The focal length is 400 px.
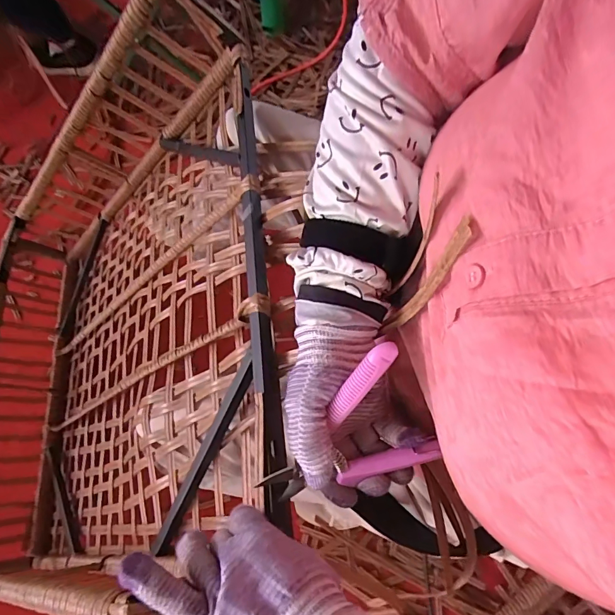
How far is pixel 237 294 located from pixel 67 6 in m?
0.959

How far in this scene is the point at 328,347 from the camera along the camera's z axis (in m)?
0.255

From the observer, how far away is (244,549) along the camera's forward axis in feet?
0.717

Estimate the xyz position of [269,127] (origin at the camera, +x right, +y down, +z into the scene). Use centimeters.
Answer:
(-4.8, -21.6, 51.9)

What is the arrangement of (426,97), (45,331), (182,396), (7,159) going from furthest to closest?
1. (7,159)
2. (45,331)
3. (182,396)
4. (426,97)

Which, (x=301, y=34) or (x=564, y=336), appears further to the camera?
(x=301, y=34)

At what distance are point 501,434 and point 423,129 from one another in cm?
19.1

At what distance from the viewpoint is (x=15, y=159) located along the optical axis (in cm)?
108.8

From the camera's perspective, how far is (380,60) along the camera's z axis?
0.247 metres

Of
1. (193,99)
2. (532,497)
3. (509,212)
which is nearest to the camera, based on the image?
(532,497)

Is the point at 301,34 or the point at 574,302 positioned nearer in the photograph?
the point at 574,302

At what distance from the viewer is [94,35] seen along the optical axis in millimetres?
1111

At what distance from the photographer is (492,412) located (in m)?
0.167

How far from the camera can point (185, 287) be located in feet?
1.691

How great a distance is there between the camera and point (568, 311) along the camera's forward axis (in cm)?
15.7

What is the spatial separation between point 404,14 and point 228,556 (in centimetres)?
31.8

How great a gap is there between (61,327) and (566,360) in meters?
0.886

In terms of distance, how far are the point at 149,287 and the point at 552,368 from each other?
548 millimetres

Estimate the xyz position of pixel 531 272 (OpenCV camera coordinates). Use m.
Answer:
(0.089, -0.012, 0.163)

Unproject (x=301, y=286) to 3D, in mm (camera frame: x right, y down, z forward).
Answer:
(-4, -12, 279)

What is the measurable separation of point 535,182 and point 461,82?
0.110 m

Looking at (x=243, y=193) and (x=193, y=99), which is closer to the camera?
(x=243, y=193)

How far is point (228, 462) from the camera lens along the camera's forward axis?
0.411m
